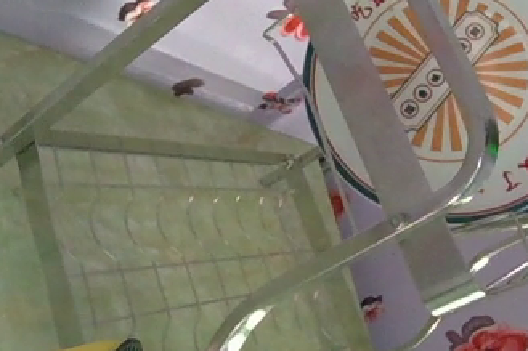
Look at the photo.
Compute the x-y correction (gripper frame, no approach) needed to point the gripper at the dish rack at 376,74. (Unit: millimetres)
right 12 mm, then down 66 mm
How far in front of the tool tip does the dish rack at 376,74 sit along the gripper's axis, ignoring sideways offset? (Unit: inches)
about 9.8 in
